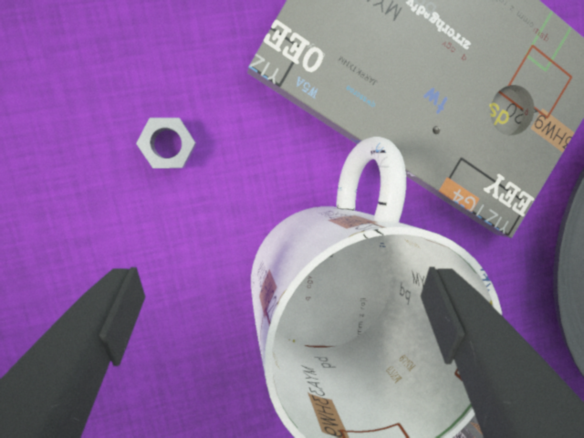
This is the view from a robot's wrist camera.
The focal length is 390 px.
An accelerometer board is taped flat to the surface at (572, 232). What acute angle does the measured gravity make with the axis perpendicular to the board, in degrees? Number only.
18
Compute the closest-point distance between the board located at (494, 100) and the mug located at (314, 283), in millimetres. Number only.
19
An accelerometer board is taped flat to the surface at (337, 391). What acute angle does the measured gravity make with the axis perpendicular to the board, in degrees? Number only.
89
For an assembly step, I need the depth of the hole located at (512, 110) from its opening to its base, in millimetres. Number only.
9
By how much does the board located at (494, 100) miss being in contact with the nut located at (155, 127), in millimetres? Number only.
46
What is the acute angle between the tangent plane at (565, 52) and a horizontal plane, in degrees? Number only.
0
